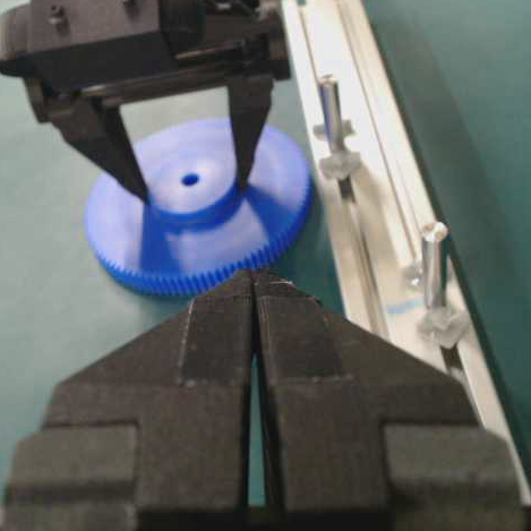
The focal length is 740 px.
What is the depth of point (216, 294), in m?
0.14
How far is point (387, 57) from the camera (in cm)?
53.7
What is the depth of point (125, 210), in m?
0.47
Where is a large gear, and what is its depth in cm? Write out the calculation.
Location: (202, 228)
Endpoints: (93, 249), (306, 159)
Size in the image = √((306 - 93)² + (249 - 159)²) = 231 px
Physical size ≈ 14.3 cm
Depth = focal length · physical size / size in the image = 740 · 14.3 / 231 = 45.8 cm
